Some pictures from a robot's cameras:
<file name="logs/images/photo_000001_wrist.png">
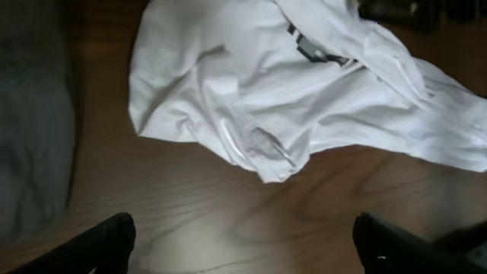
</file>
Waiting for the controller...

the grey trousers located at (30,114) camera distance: 6.9 inches.
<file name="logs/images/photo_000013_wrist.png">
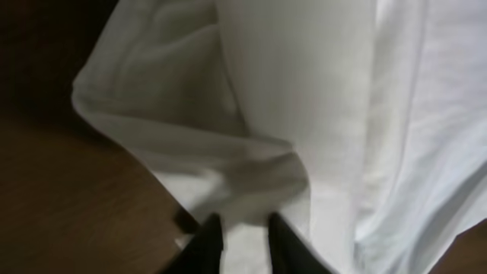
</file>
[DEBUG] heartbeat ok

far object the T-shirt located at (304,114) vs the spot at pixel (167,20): The T-shirt located at (304,114).
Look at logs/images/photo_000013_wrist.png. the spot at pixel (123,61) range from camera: 4.1 inches.
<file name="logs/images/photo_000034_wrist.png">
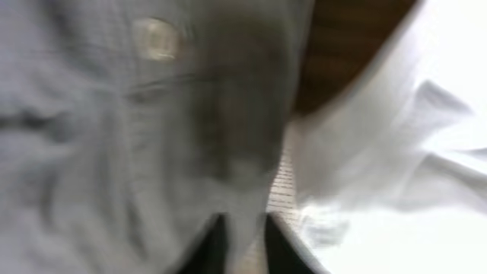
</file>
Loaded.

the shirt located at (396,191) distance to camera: 5.9 inches.
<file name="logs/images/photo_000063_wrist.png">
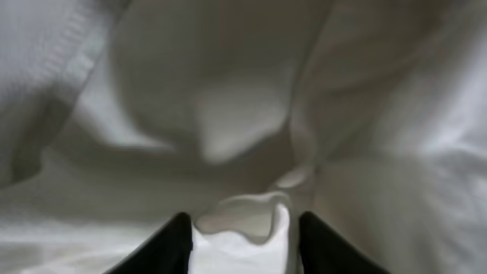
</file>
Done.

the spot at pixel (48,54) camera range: 2.7 inches.
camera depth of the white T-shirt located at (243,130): 3.9 inches.
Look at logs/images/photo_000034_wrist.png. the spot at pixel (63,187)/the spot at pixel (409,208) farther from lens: The spot at pixel (409,208).
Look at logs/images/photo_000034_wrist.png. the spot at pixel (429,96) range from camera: 5.1 inches.
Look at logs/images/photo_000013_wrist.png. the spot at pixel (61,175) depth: 4.6 inches.
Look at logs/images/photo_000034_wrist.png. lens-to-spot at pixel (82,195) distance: 5.1 inches.
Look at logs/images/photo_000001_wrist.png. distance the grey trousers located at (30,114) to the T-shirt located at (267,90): 8.8 inches.
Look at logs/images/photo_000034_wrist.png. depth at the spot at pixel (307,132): 6.0 inches.
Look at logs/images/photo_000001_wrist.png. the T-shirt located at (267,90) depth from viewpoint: 11.8 inches.
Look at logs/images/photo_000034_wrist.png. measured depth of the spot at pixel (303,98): 5.9 inches.
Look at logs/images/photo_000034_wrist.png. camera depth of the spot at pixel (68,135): 5.3 inches.
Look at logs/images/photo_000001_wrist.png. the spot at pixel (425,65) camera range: 15.3 inches.
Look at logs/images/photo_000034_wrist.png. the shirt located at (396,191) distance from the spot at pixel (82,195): 7.1 inches.
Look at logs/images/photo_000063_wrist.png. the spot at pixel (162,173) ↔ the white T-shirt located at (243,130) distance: 1.4 inches.
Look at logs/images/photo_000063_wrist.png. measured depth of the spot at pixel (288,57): 3.4 inches.
